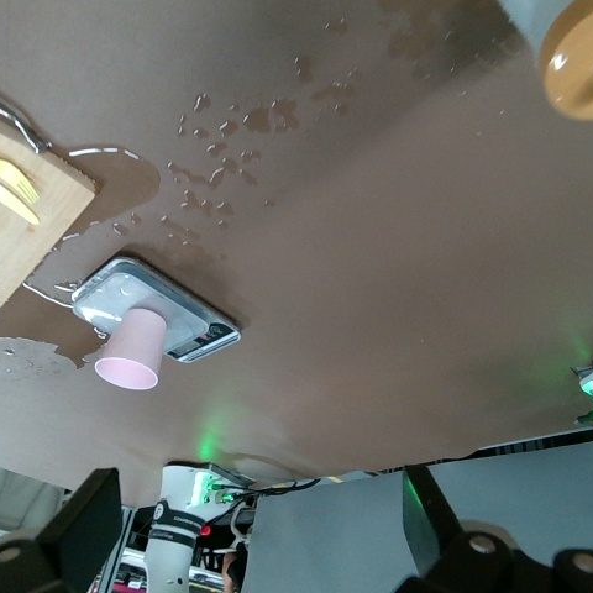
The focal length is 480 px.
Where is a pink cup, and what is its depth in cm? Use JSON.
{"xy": [131, 358], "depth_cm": 55.1}
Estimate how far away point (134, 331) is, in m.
0.586
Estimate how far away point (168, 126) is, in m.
0.445
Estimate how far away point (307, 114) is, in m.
0.417
